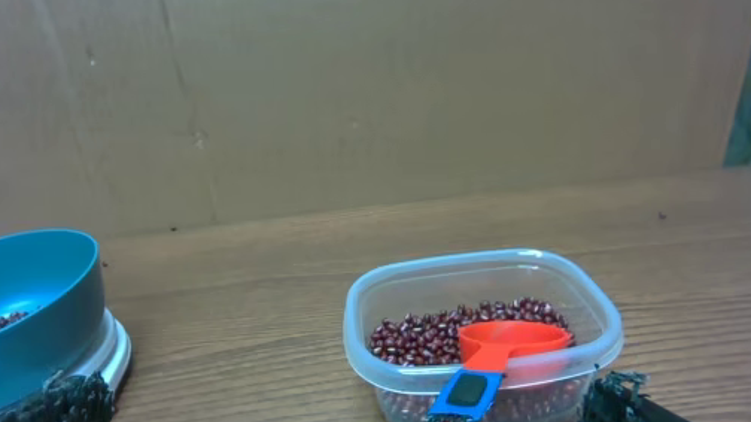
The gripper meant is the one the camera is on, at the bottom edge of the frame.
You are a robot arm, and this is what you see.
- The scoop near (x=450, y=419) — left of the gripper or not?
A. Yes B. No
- B
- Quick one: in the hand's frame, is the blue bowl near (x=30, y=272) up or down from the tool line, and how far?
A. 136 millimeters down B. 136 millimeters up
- A
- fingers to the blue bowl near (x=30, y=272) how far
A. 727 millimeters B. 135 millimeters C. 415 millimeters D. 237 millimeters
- C
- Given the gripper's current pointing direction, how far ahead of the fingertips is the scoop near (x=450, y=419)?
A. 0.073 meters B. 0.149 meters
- A
